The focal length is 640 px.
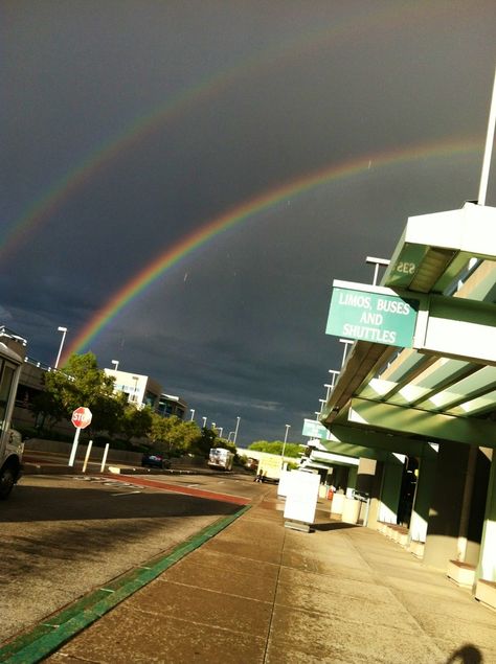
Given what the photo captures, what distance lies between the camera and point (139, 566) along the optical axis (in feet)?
28.7

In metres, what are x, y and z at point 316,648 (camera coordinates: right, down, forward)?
(0.65, 3.00, 6.05)

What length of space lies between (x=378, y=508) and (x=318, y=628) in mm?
24979

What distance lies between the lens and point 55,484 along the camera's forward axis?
1916 centimetres

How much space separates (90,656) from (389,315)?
6.16m

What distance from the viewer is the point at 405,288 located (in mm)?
9016

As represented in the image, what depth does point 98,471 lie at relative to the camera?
104ft

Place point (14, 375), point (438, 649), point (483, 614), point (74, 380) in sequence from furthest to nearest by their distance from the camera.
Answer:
point (74, 380) > point (14, 375) > point (483, 614) > point (438, 649)

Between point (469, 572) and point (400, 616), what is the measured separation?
631cm

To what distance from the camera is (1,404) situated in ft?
39.4

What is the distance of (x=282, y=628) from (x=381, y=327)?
4.41 metres

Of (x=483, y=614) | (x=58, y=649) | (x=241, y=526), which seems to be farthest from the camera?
(x=241, y=526)

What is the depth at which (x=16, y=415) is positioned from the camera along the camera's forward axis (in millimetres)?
51219

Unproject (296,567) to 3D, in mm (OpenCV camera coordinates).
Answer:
(870, 4211, 11438)

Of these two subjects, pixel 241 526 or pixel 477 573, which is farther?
pixel 241 526

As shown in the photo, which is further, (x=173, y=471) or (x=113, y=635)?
(x=173, y=471)

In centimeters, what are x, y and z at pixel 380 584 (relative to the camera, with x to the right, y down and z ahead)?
(236, 450, 1141)

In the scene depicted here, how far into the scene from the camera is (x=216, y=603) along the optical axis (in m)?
7.09

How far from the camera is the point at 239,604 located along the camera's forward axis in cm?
730

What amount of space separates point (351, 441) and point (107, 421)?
27.1 metres

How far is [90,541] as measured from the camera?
1019 cm

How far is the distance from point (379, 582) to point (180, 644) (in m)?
7.15

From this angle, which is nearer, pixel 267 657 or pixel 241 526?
pixel 267 657
